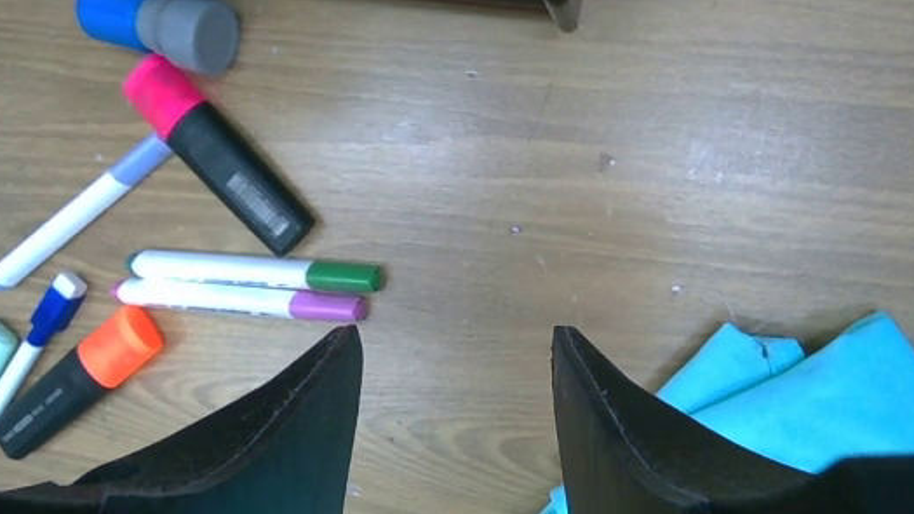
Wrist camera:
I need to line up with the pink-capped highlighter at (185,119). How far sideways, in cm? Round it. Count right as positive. -12
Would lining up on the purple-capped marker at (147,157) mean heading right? no
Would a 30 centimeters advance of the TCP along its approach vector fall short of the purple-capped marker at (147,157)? no
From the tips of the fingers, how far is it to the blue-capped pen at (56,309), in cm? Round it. 26
